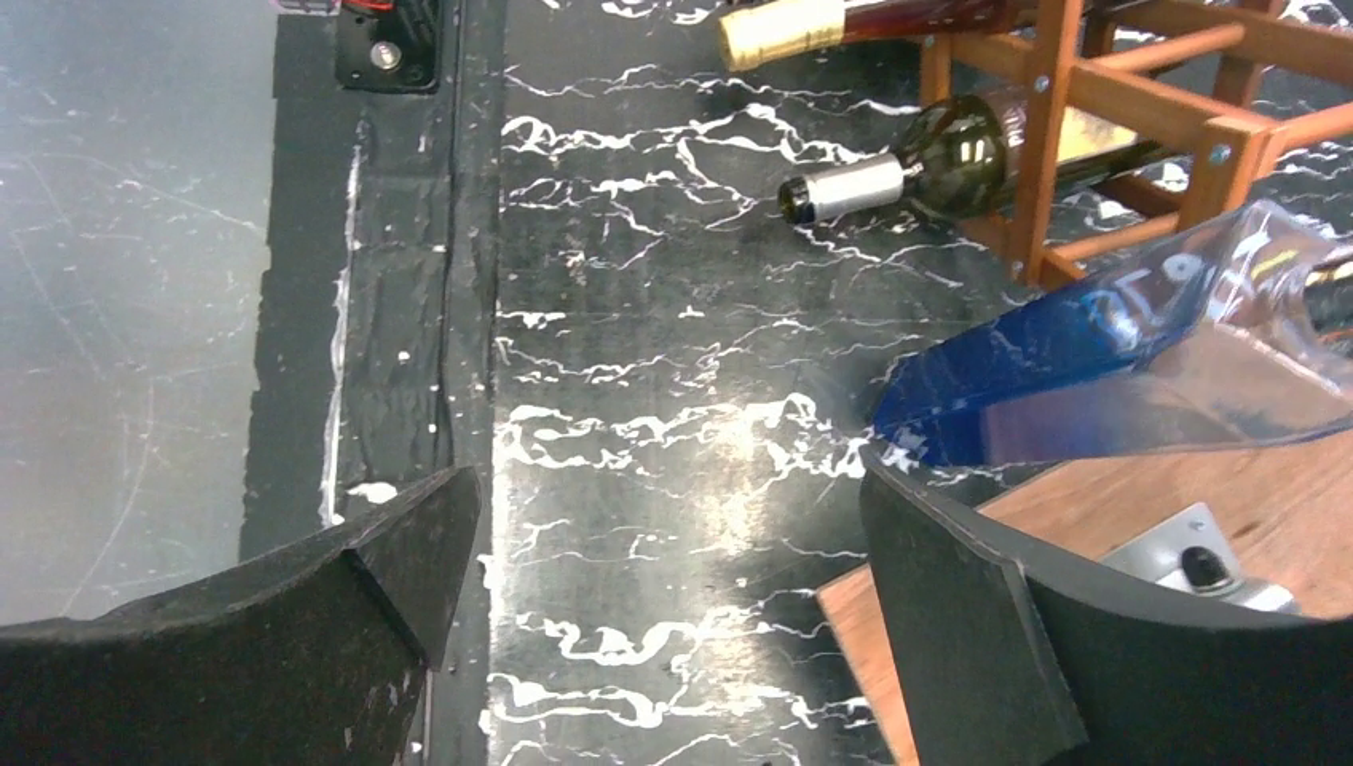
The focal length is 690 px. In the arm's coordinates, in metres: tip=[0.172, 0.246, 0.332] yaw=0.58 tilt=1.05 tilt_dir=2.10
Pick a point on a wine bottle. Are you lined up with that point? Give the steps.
Wine bottle: at (951, 163)
Where the gripper would land if lowered straight down: (625, 500)
Error right in the picture ~ 0.185 m
Error up in the picture ~ 0.191 m
Picture right, in the arm's axes = (cos(yaw), sin(yaw)) = (cos(0.58), sin(0.58)) = (0.836, 0.548)
Picture up, in the arm's axes = (-sin(yaw), cos(yaw)) = (-0.548, 0.836)
Move = error right * picture right + error up * picture up = 0.185 * (0.836, 0.548) + 0.191 * (-0.548, 0.836) = (0.050, 0.261) m
Target = tip + move = (0.172, 0.246) + (0.050, 0.261) = (0.222, 0.507) m
Distance to move = sqrt(0.050**2 + 0.261**2) = 0.266 m
Lined up (within 0.02 m)? 0.266 >= 0.02, so no
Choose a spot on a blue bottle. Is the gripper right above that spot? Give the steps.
Blue bottle: at (1167, 358)
Where the gripper would land if lowered straight down: (625, 500)
Error right in the picture ~ 0.171 m
Error up in the picture ~ 0.041 m
Picture right, in the arm's axes = (cos(yaw), sin(yaw)) = (cos(0.58), sin(0.58)) = (0.836, 0.548)
Picture up, in the arm's axes = (-sin(yaw), cos(yaw)) = (-0.548, 0.836)
Move = error right * picture right + error up * picture up = 0.171 * (0.836, 0.548) + 0.041 * (-0.548, 0.836) = (0.120, 0.128) m
Target = tip + move = (0.172, 0.246) + (0.120, 0.128) = (0.292, 0.374) m
Distance to move = sqrt(0.120**2 + 0.128**2) = 0.175 m
Lined up (within 0.02 m)? 0.175 >= 0.02, so no
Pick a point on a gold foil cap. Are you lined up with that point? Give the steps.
Gold foil cap: at (773, 39)
Where the gripper would land if lowered straight down: (625, 500)
Error right in the picture ~ 0.070 m
Error up in the picture ~ 0.234 m
Picture right, in the arm's axes = (cos(yaw), sin(yaw)) = (cos(0.58), sin(0.58)) = (0.836, 0.548)
Picture up, in the arm's axes = (-sin(yaw), cos(yaw)) = (-0.548, 0.836)
Move = error right * picture right + error up * picture up = 0.070 * (0.836, 0.548) + 0.234 * (-0.548, 0.836) = (-0.070, 0.234) m
Target = tip + move = (0.172, 0.246) + (-0.070, 0.234) = (0.102, 0.480) m
Distance to move = sqrt((-0.070)**2 + 0.234**2) = 0.244 m
Lined up (within 0.02 m)? 0.244 >= 0.02, so no
